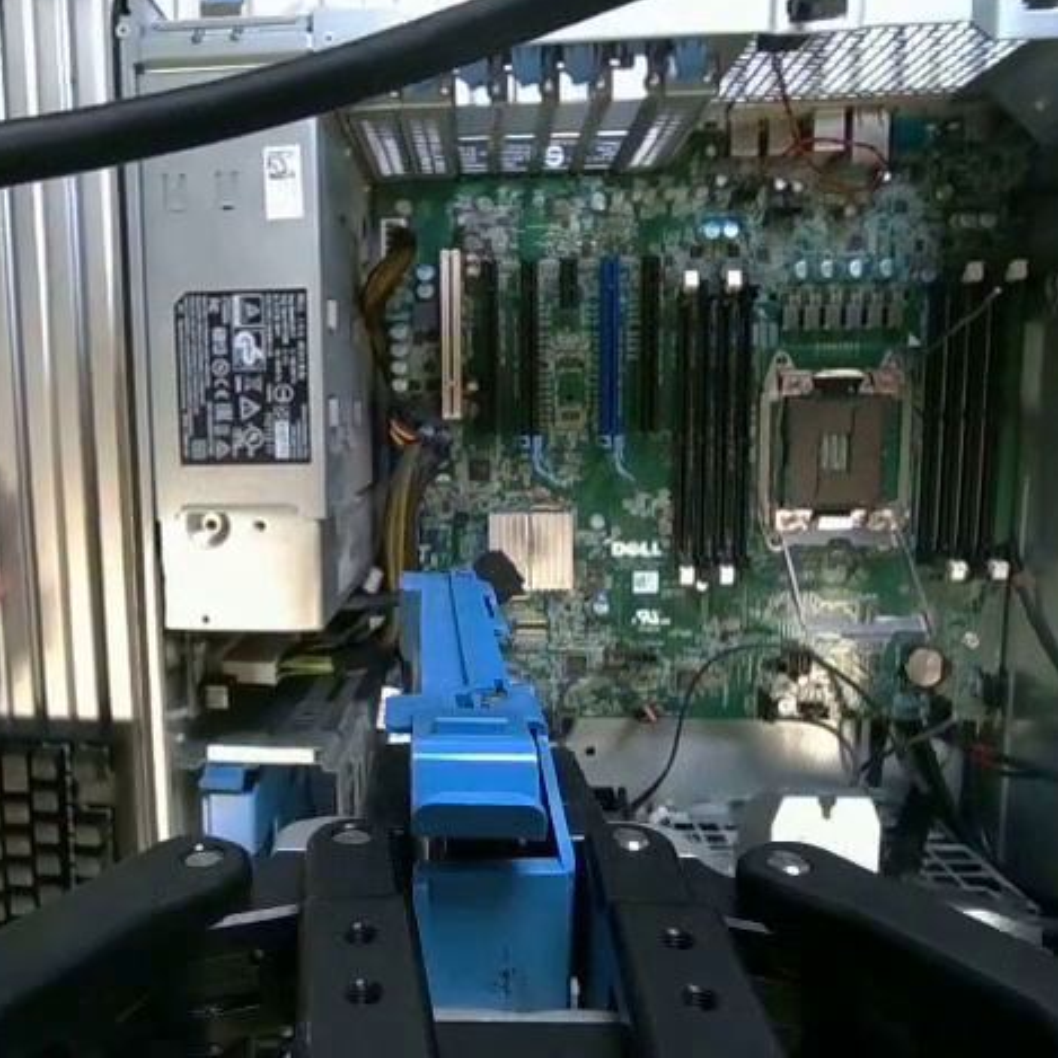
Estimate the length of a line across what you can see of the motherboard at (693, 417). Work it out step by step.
Physical span ≈ 30.5 cm
Opposite edges: (418, 417), (1014, 417)
Span in pixels = 1014 − 418 = 596 px
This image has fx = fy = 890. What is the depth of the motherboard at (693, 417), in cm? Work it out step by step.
Distance from the camera = focal length × physical span ÷ span in pixels = 890 × 30.5 ÷ 596 = 45.5 cm
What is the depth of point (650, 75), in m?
0.33
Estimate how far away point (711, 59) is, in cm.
32.6
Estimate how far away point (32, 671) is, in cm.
53.7
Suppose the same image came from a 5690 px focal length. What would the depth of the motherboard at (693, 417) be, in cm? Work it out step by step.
Distance from the camera = focal length × physical span ÷ span in pixels = 5690 × 30.5 ÷ 596 = 291.2 cm
